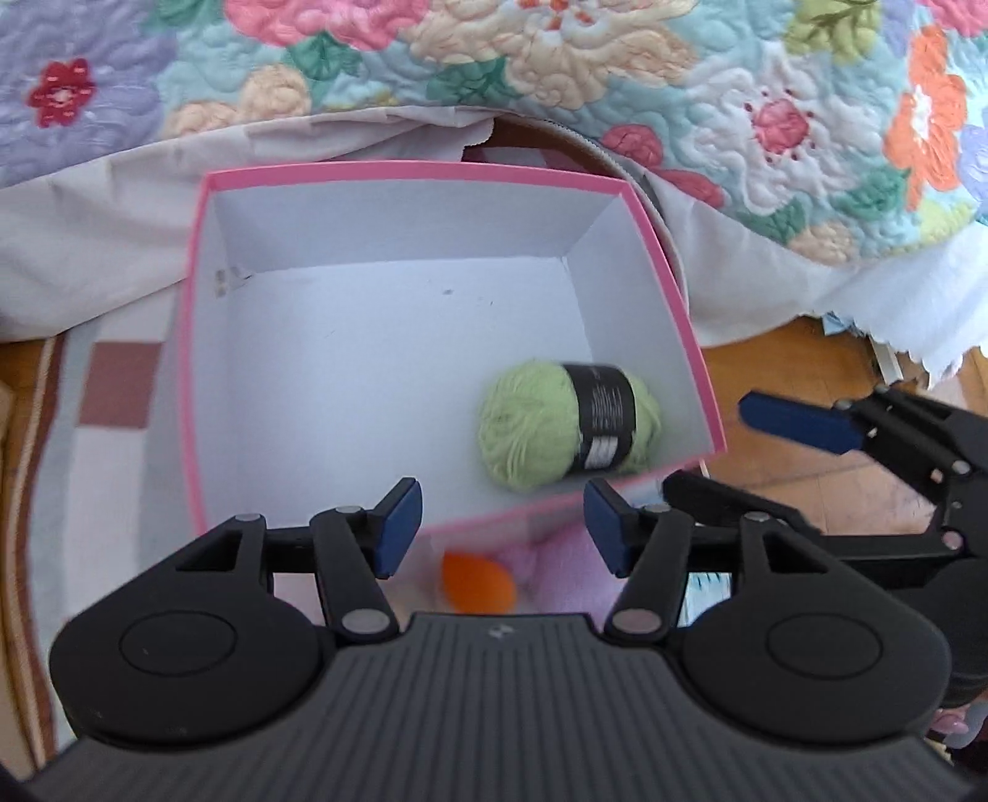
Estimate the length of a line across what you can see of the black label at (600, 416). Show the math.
Physical size ≈ 6.7 cm
Endpoints: (597, 365), (604, 469)
Size in pixels = √((604 - 597)² + (469 - 365)²) = 104 px
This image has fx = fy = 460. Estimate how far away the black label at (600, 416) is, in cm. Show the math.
Depth = focal length × physical size / size in pixels = 460 × 6.7 / 104 = 29.6 cm
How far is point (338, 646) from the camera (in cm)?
5.8
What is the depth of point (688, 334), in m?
0.28
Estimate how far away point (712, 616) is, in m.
0.06
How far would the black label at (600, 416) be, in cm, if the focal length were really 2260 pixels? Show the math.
Depth = focal length × physical size / size in pixels = 2260 × 6.7 / 104 = 145.6 cm
